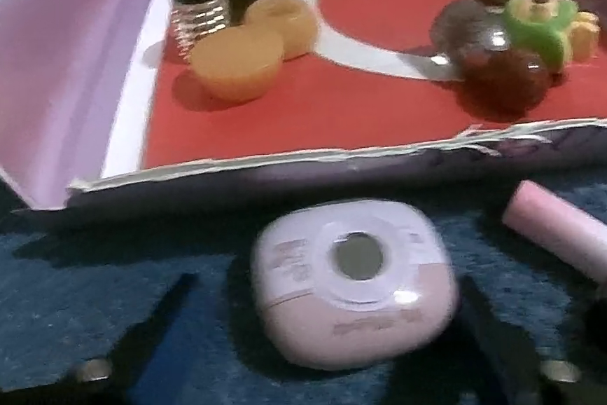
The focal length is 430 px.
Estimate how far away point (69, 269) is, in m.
0.124
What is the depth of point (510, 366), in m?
0.076
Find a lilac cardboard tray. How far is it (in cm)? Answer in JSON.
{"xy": [258, 173], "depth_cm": 10.4}
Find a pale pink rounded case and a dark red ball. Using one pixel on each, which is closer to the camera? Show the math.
Pale pink rounded case: at (353, 291), depth ≈ 9.9 cm
Dark red ball: at (509, 78), depth ≈ 15.7 cm
Compare the depths: 9.9 < 15.7
Closer: pale pink rounded case
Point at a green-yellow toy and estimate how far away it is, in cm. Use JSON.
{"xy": [543, 29], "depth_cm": 16.3}
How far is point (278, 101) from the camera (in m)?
0.172
